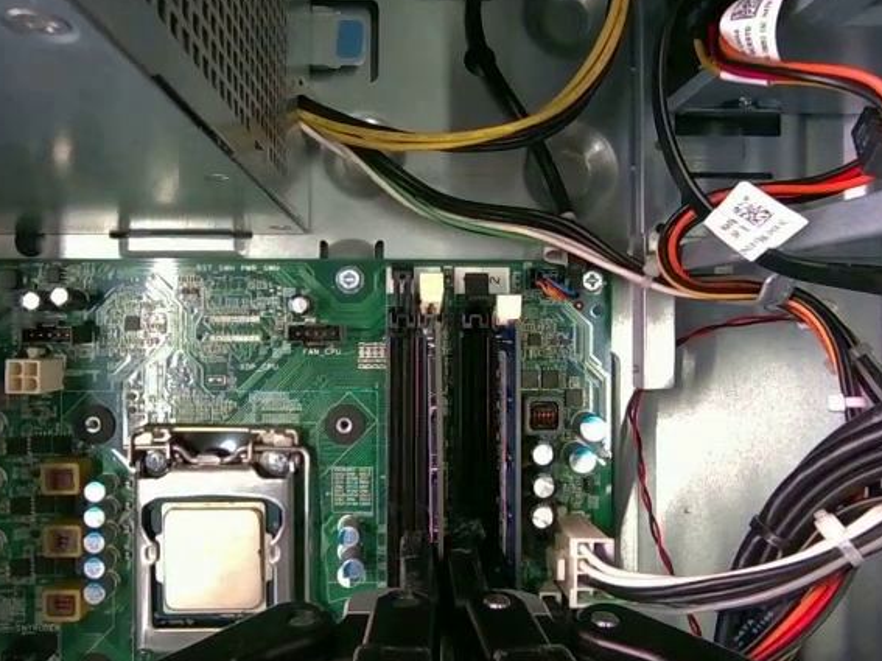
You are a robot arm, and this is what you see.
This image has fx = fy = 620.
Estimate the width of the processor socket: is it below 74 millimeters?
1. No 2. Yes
2
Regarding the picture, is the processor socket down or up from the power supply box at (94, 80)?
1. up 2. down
2
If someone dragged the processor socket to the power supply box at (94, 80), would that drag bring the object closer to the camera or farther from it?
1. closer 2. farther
1
